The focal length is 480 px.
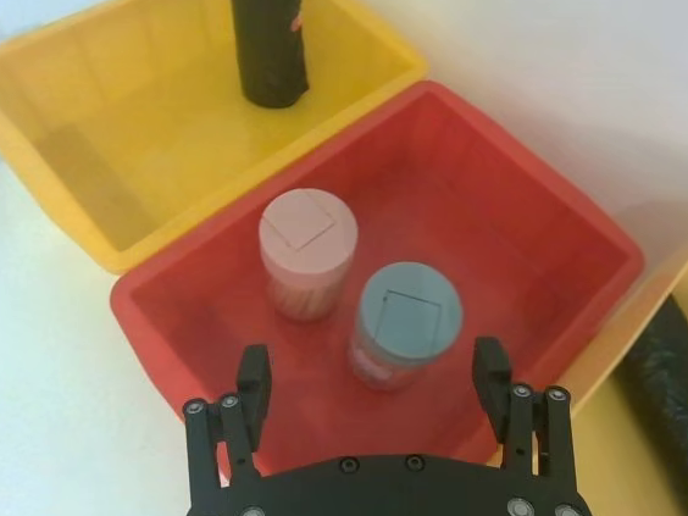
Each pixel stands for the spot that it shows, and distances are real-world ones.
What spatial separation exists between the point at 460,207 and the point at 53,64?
293 millimetres

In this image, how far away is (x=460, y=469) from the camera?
0.113 m

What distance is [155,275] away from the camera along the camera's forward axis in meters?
0.239

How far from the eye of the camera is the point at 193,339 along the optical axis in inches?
11.52

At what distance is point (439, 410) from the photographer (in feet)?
0.954

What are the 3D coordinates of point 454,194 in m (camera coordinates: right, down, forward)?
(0.081, -0.047, 0.353)

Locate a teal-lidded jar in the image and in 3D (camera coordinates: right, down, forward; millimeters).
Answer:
(408, 312), at (31, 26, 228)

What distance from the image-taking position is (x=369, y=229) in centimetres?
33.9

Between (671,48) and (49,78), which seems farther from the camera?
(49,78)

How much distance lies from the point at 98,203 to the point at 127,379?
12.5cm

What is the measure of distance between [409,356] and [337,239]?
0.222 feet

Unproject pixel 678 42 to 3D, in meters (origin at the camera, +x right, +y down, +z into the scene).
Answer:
(0.176, -0.114, 0.249)

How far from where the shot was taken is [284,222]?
0.243m

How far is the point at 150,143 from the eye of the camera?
1.162ft

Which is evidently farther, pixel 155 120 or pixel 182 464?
pixel 155 120

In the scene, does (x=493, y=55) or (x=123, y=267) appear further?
(x=493, y=55)

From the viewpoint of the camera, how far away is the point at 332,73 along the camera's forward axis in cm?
38.0

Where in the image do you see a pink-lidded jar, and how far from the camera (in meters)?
[310, 236], 0.241 meters

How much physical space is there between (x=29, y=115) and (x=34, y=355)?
0.162 m
